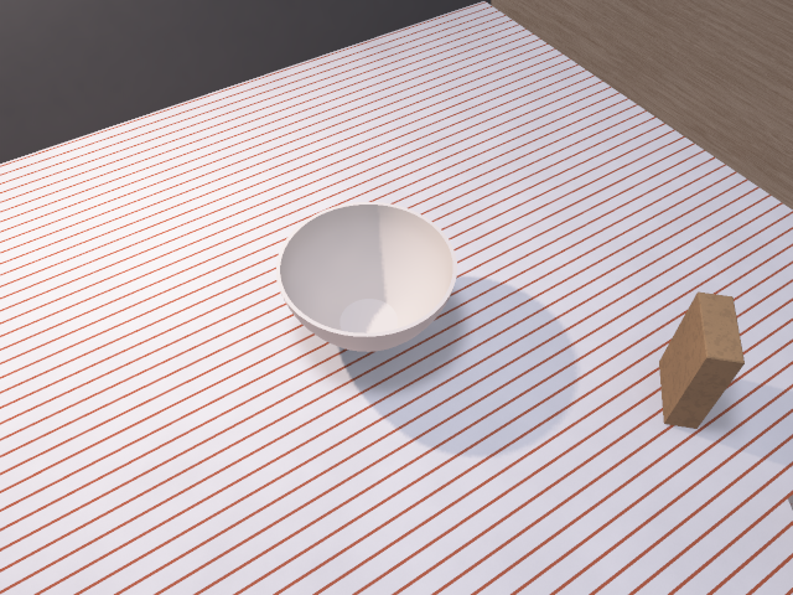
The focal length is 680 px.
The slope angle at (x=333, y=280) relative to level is 52°.
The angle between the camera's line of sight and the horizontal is 51°.
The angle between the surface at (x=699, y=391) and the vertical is 0°.
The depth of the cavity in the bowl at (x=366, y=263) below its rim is 67mm.
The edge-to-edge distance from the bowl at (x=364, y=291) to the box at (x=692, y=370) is 160mm.
